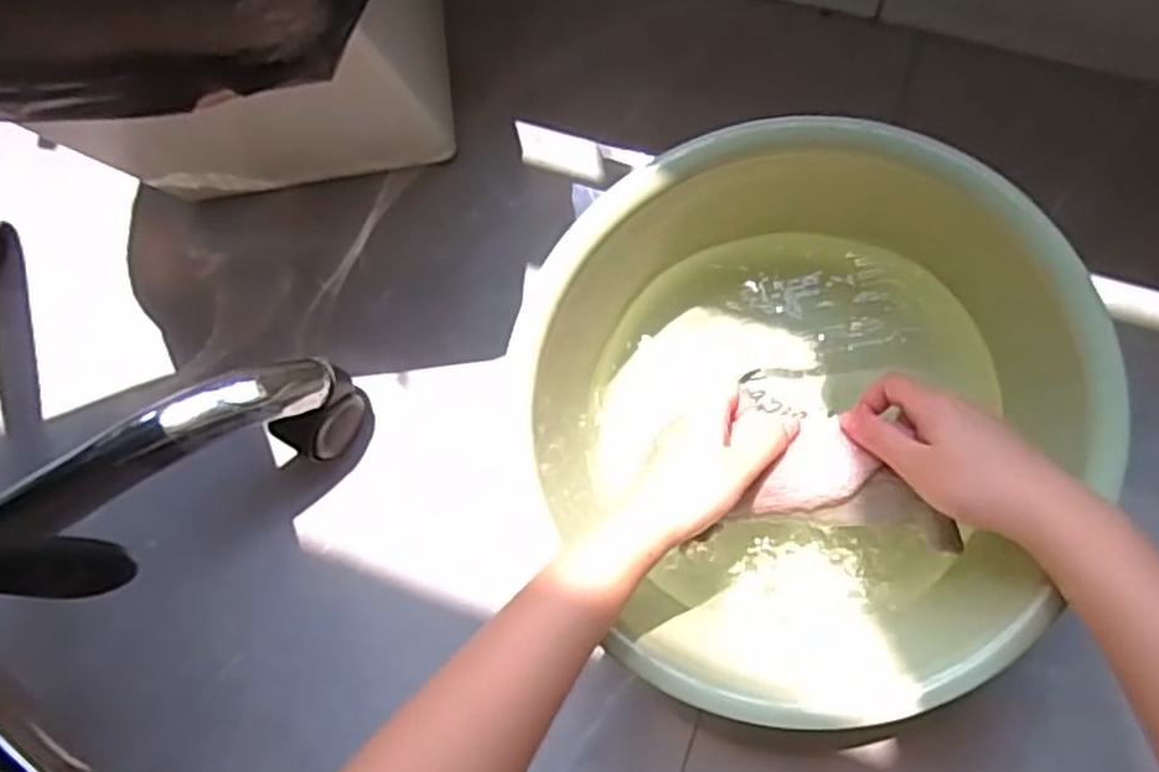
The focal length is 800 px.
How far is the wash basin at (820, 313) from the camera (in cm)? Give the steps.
Edges: (522, 423), (1130, 423)
Physical size ≈ 35.6 cm
Size in the image = 1130 - 522 = 608 px
Distance from the camera = focal length × physical size / size in the image = 800 × 35.6 / 608 = 46.8 cm
